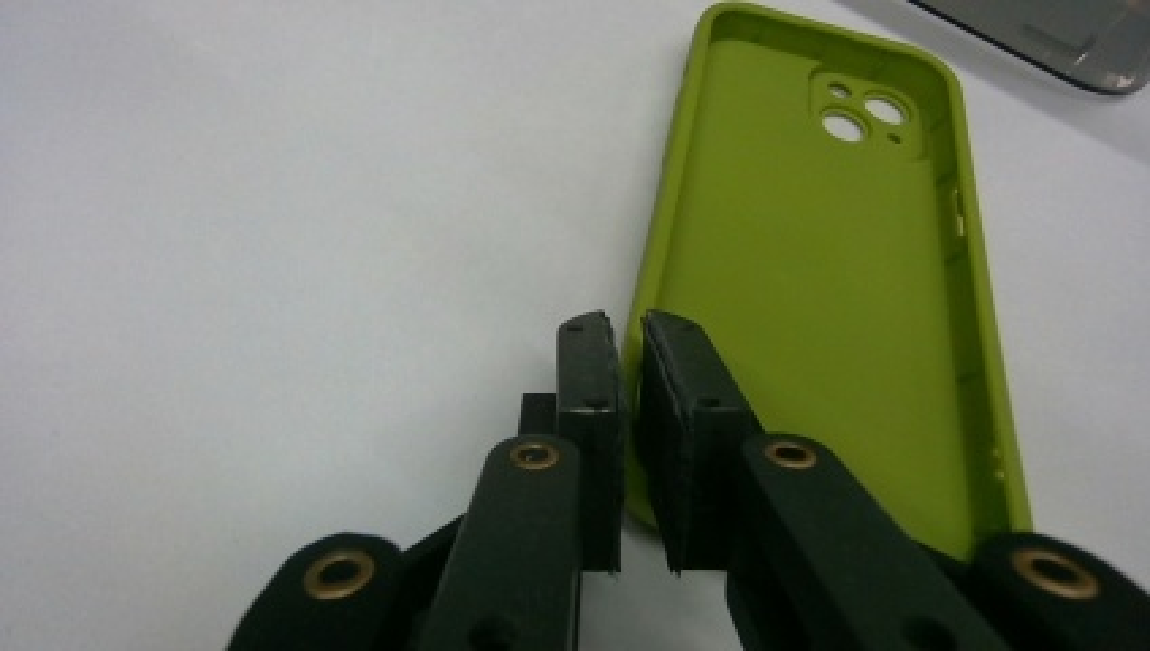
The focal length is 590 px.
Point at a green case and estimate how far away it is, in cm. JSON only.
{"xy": [817, 253], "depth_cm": 13.5}
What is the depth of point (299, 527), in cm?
10.1
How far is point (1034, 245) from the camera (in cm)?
15.6
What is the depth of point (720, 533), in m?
0.074
